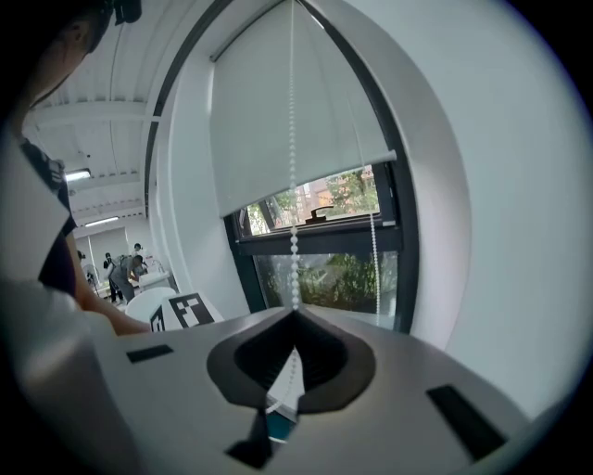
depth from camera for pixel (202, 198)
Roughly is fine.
Roughly 23 inches
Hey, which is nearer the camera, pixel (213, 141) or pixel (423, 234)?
Pixel (423, 234)
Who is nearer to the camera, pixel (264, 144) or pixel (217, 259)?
Pixel (264, 144)
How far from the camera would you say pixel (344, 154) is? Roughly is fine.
Roughly 12 inches
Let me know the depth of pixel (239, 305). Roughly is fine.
Roughly 28 inches
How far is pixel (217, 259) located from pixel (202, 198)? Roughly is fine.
Roughly 12 inches
